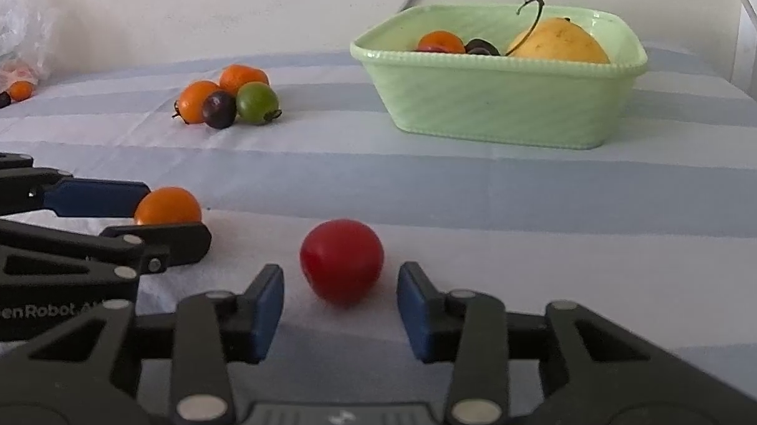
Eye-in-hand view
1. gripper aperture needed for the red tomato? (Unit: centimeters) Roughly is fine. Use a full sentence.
From the image, the width of the red tomato is estimated at 3 centimeters.
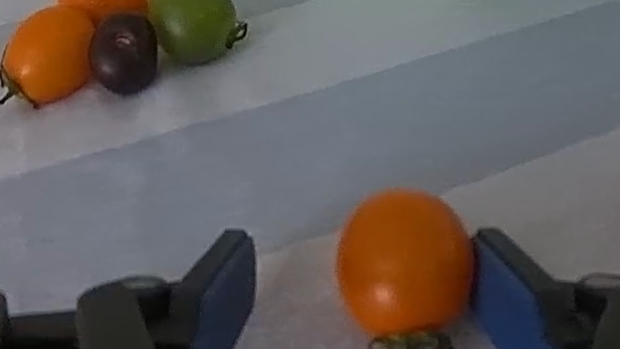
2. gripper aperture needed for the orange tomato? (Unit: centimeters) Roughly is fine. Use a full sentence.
From the image, the width of the orange tomato is estimated at 3 centimeters.
